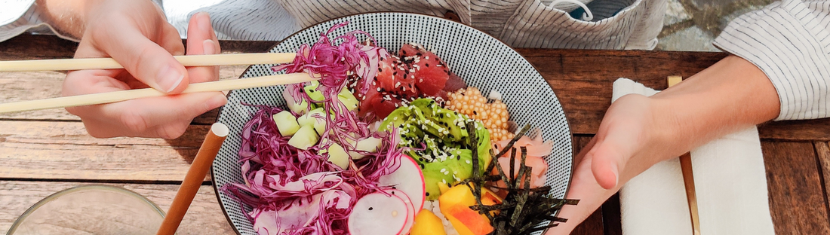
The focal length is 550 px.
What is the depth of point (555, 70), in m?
0.34
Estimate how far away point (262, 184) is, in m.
0.29
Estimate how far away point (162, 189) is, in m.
0.31
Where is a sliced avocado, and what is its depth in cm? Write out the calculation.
Pixel: (439, 142)
Endpoints: (397, 108), (480, 173)
Span in pixels = sqrt((480 - 397)**2 + (173 - 108)**2) = 105 px
Physical span ~ 5.8 cm
Depth = focal length * physical span / span in pixels = 550 * 5.8 / 105 = 30.4 cm
